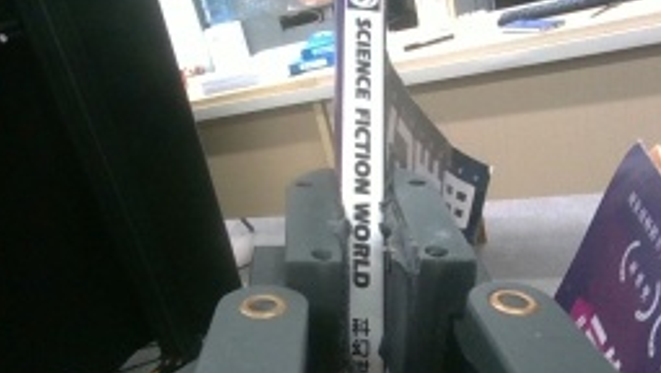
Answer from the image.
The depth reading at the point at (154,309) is 4.9 feet.
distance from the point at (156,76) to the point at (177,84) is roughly 0.2 feet
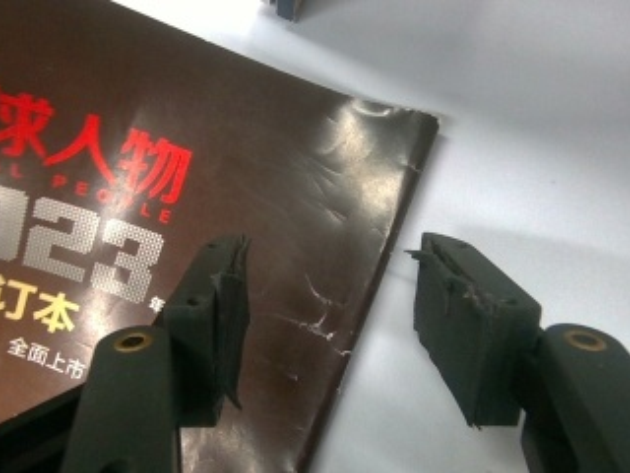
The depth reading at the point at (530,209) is 0.4 feet.
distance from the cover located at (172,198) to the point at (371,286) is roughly 0.2 feet
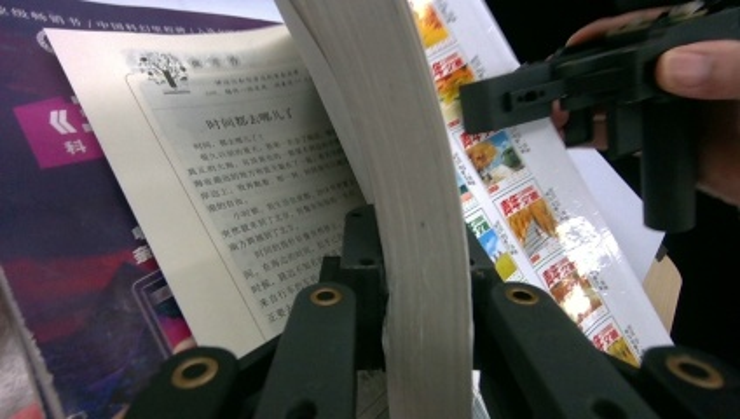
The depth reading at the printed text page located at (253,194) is 0.5 feet.
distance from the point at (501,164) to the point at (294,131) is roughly 0.4 feet
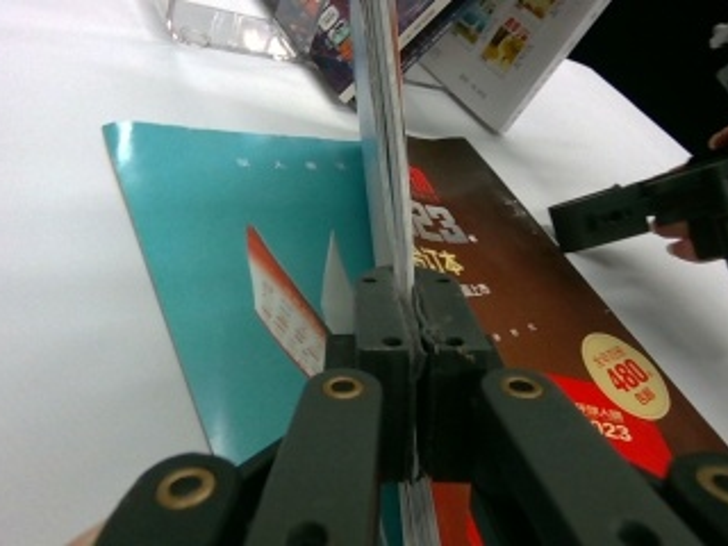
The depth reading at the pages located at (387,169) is 0.3 feet.
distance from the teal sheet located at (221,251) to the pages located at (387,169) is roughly 0.3 feet
